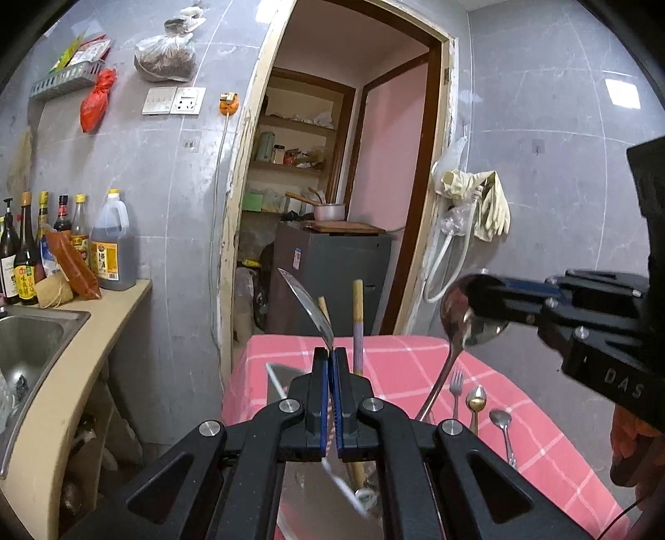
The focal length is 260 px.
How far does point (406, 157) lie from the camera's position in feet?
4.050

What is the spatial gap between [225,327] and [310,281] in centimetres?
53.8

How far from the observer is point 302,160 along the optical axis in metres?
1.843

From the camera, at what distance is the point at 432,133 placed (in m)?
0.827

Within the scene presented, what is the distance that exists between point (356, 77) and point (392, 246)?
5.115 ft

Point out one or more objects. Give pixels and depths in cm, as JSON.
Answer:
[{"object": "fork", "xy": [456, 384], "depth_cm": 39.3}, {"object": "pink checked tablecloth", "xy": [399, 374], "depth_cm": 40.6}, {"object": "gold spoon", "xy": [476, 401], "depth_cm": 34.2}, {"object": "small steel spoon", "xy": [501, 420], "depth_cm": 29.3}, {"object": "open doorway", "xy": [345, 187], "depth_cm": 187.1}]

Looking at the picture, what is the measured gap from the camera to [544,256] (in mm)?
576

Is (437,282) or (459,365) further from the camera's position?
(437,282)

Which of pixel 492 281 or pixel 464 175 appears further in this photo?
pixel 464 175

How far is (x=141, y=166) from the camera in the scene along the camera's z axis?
47.5 cm

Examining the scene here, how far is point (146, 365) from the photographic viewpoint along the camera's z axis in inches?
25.62

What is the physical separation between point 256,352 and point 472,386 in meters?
0.393

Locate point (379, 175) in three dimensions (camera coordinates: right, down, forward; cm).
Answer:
(32.2, -71.0, 147.6)

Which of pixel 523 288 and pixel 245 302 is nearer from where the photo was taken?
pixel 523 288

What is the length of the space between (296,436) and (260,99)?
2.524 feet

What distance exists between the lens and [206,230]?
61.7 centimetres

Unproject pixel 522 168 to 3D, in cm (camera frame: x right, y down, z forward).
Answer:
(66.3, -41.1, 61.0)

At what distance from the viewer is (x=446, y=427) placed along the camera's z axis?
0.208 ft
